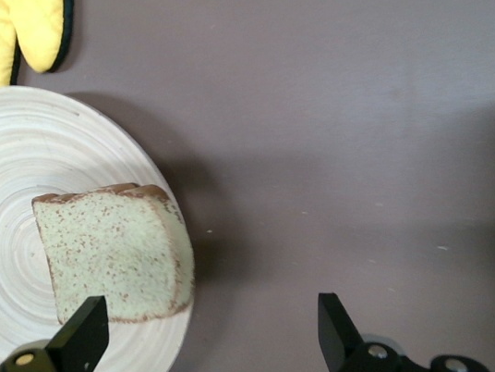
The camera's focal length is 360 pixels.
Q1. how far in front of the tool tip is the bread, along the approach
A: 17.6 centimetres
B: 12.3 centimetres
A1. B

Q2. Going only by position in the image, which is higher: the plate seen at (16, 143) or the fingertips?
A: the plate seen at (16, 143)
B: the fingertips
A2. A

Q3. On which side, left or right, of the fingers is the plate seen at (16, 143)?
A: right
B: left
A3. B

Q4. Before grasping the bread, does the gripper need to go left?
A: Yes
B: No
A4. A

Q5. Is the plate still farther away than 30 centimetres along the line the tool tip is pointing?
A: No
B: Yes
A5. A

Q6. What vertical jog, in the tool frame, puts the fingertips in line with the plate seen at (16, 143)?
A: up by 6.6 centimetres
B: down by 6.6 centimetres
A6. A

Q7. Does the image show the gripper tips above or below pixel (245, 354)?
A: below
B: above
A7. B

